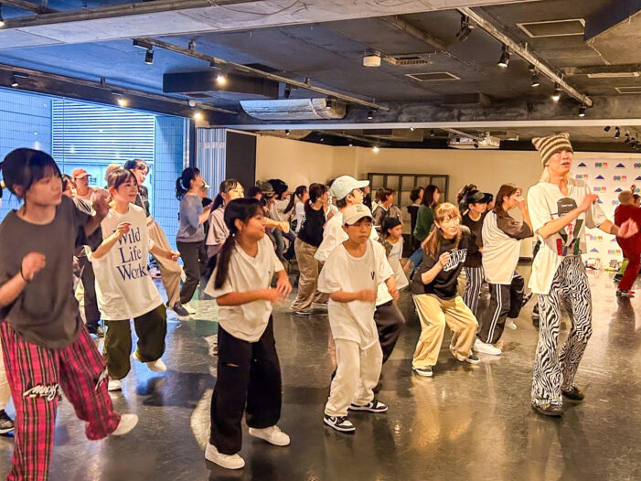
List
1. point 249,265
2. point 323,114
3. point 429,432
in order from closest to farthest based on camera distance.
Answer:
point 249,265, point 429,432, point 323,114

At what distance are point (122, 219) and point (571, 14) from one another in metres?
4.27

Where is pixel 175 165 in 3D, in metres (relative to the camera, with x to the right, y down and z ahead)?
(-2.87, -1.47, 13.19)

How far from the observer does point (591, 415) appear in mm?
4650

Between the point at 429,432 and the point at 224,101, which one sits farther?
the point at 224,101

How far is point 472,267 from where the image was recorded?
6.31 meters

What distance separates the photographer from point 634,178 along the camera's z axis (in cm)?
1531

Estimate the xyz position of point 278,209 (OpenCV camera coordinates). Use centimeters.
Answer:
(-75, -54, 1192)

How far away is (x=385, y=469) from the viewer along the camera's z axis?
358 centimetres

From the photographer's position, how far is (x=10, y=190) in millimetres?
2840

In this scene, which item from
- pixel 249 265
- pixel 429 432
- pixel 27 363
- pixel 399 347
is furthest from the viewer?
pixel 399 347

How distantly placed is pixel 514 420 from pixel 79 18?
15.0 ft

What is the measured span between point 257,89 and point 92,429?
7.37 meters

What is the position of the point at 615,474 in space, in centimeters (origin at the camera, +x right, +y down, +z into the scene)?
(163, 129, 364)

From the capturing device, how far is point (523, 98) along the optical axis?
433 inches

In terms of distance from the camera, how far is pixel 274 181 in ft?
26.7

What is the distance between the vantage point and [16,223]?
2.76 m

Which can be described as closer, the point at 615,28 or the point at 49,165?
the point at 49,165

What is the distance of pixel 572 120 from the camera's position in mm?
10576

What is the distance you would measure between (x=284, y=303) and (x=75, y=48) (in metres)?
4.10

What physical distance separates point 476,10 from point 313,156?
1175 cm

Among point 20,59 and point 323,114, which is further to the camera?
point 323,114

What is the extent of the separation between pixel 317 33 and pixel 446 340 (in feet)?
11.4
